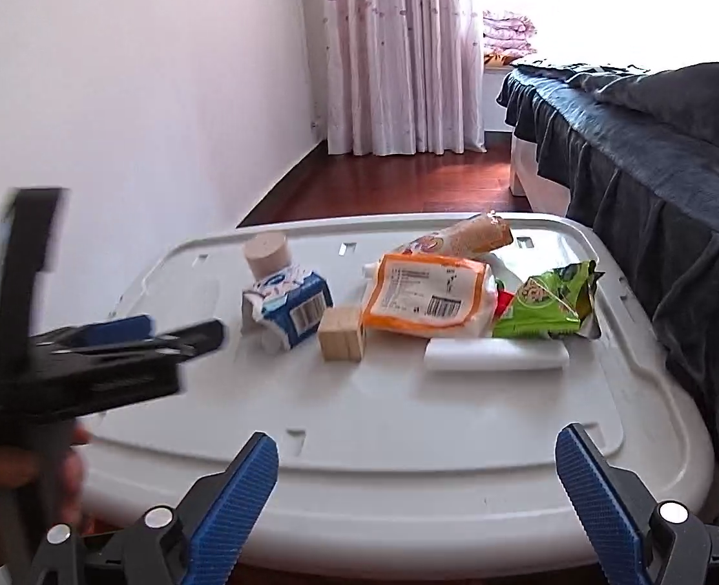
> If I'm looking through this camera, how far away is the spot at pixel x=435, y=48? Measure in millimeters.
1603 millimeters.
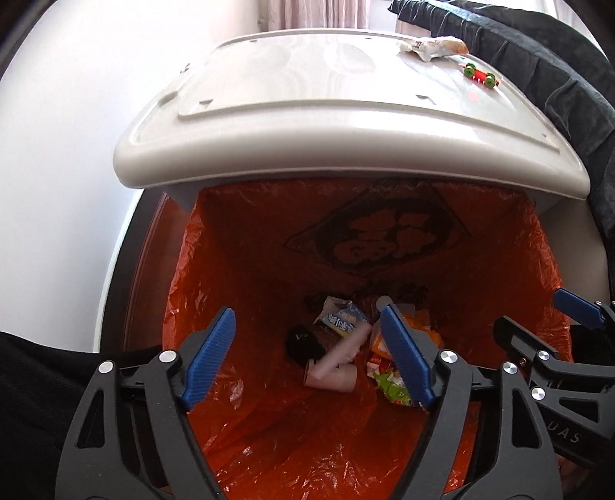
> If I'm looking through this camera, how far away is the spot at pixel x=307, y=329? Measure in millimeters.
382 millimeters.
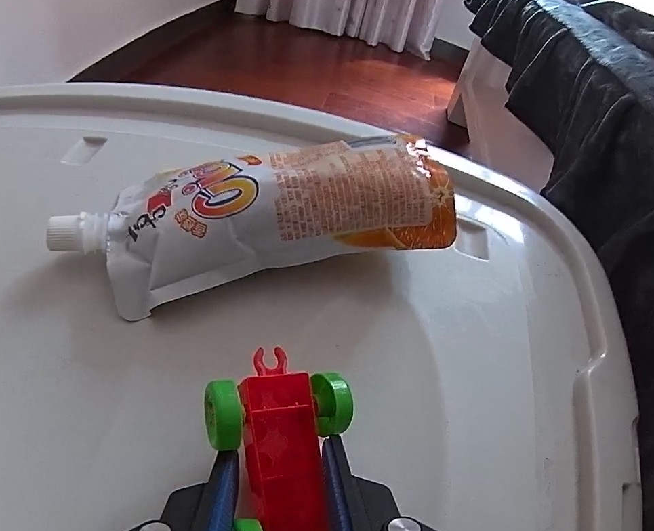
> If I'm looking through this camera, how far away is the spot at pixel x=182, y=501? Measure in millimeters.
80 millimeters.
